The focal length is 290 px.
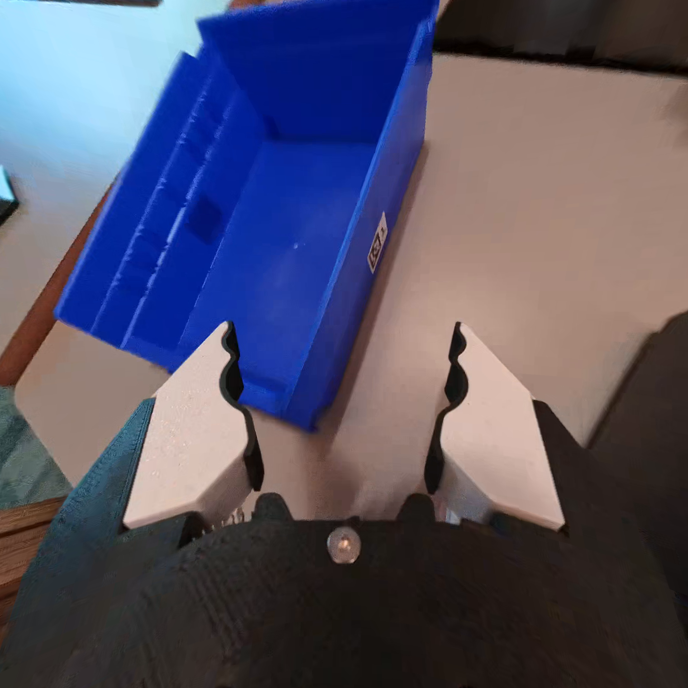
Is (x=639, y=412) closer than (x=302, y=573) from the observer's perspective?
No

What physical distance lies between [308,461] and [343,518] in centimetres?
4.9

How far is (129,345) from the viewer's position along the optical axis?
25.6cm

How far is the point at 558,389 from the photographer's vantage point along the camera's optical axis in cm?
19.7

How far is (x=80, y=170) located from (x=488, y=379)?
58.0 centimetres

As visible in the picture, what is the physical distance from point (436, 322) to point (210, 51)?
316 millimetres

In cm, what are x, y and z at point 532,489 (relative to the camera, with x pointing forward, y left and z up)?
(6.2, -4.1, -3.1)

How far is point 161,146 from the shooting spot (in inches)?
9.81

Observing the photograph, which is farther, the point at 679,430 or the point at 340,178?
the point at 340,178

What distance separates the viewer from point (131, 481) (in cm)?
6.3

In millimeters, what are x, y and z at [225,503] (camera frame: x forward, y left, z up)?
(67, 27, -37)

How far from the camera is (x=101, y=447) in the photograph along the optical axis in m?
0.310

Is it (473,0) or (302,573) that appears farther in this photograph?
(473,0)

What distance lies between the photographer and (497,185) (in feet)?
0.798

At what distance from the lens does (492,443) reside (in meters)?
0.072

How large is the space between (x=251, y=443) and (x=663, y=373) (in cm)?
20.6

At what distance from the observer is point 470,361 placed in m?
0.100
